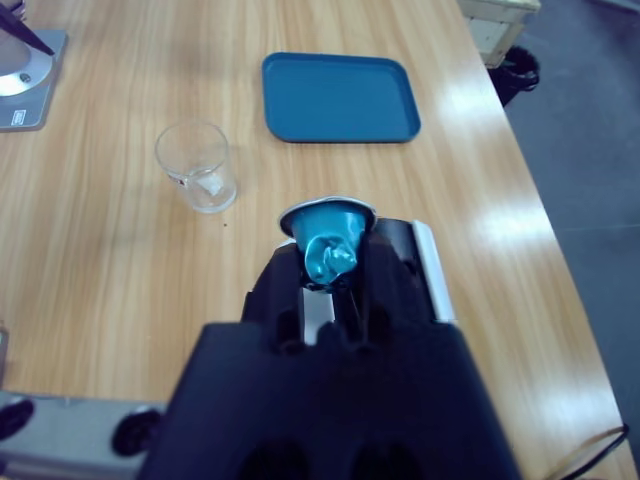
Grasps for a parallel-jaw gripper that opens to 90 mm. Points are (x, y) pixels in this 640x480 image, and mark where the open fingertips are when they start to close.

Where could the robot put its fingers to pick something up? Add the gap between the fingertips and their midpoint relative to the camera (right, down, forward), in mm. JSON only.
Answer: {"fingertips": [[163, 191], [244, 168]], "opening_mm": 87, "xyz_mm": [-134, -81, 323]}

